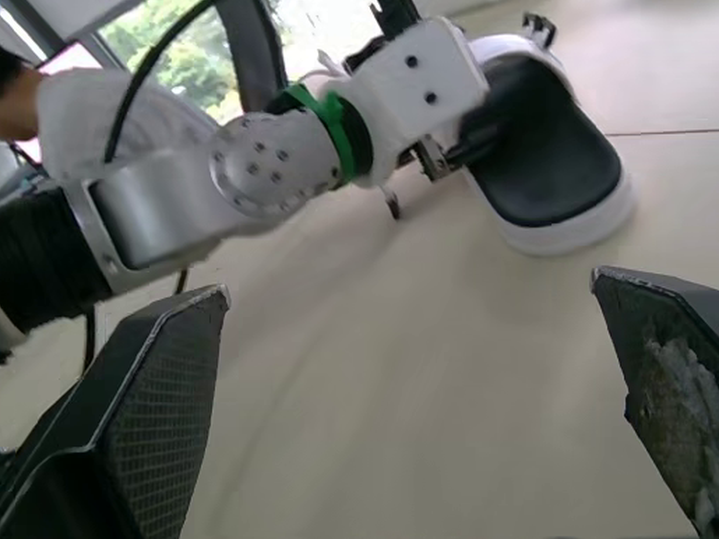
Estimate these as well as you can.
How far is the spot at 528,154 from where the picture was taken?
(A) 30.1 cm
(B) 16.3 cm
(A)
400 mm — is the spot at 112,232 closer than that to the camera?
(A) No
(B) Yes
(B)
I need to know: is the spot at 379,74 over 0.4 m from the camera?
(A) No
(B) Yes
(A)
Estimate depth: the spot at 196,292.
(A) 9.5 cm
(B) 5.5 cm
(A)
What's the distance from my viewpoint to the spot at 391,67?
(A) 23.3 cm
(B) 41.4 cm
(A)
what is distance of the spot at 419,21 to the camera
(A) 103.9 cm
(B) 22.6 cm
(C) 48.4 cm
(B)
